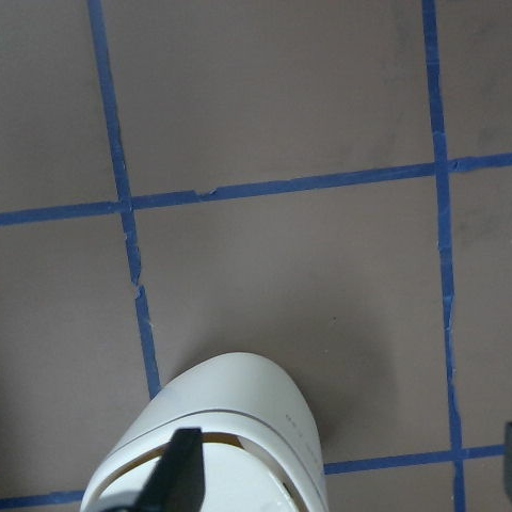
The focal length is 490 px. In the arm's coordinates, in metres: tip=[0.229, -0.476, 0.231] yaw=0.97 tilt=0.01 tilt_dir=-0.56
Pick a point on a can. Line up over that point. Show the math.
Can: pixel (237, 428)
Where the gripper would land: (330, 301)
Offset right in the image ~ -0.054 m
Offset up in the image ~ -0.042 m
Image right, in the arm's axes = (cos(yaw), sin(yaw)) = (cos(0.97), sin(0.97)) = (0.565, 0.825)
Image up, in the arm's axes = (-sin(yaw), cos(yaw)) = (-0.825, 0.565)
Move = offset right * image right + offset up * image up = -0.054 * (0.565, 0.825) + (-0.042) * (-0.825, 0.565) = (0.004, -0.068) m
Target = tip + move = (0.229, -0.476) + (0.004, -0.068) = (0.233, -0.544) m
Length of the move = sqrt(0.004**2 + (-0.068)**2) = 0.068 m
Already lined up (within 0.02 m)? 0.068 >= 0.02, so no
